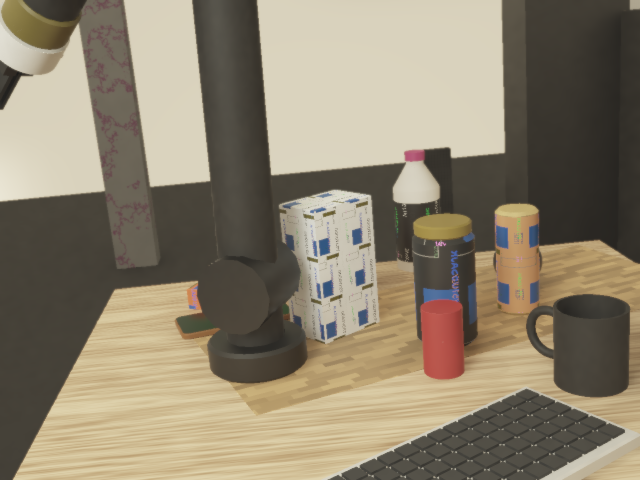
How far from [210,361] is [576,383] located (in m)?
0.396

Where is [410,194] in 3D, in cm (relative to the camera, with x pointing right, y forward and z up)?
(13.3, 119.3, 6.7)

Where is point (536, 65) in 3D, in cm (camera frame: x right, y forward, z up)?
(79.2, 296.0, 63.8)

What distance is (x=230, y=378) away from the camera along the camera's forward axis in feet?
2.937

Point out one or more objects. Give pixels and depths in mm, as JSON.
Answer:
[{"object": "bottle", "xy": [412, 203], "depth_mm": 1196}, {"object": "can", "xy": [517, 258], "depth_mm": 996}]

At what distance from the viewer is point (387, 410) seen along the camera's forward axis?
2.652 feet

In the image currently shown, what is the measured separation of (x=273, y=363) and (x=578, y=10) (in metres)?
2.455

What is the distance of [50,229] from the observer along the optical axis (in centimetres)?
456.7

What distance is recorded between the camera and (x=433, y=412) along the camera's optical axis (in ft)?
2.613

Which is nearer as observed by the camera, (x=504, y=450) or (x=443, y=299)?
(x=504, y=450)

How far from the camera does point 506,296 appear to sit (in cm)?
101.7

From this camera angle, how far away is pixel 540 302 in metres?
1.057

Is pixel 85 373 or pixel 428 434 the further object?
pixel 85 373

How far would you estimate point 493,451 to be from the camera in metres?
0.687

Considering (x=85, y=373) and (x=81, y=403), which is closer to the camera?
(x=81, y=403)

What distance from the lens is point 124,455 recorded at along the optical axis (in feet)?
2.512

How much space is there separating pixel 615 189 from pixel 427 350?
8.147ft

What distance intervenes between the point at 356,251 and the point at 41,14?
1.451ft
